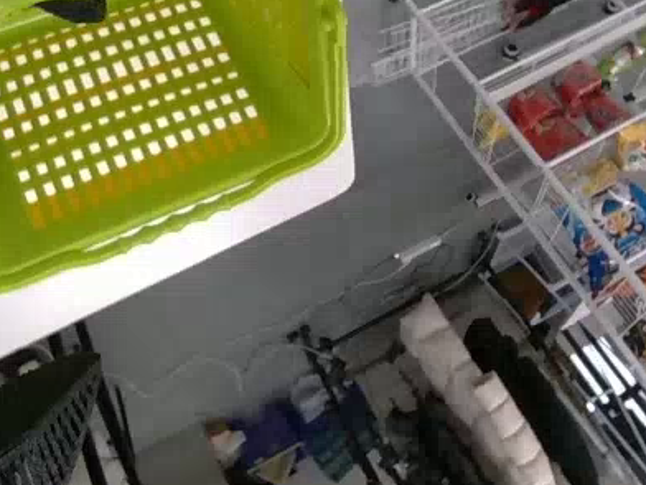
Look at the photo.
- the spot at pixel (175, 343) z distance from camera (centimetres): 297
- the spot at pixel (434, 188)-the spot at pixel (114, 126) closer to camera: spot at pixel (114, 126)
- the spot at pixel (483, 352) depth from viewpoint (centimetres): 342
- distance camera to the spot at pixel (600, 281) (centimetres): 149
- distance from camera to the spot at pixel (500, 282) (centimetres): 393
